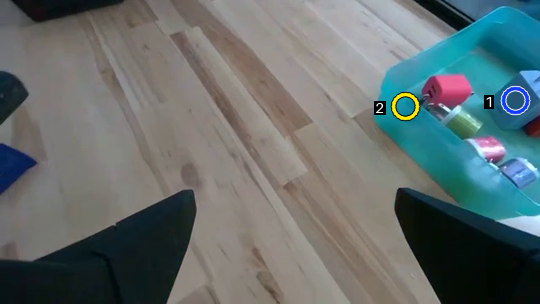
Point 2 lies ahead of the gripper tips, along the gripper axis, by eighteen centimetres.
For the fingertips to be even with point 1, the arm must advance twenty-three centimetres.
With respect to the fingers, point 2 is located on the right.
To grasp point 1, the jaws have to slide right.
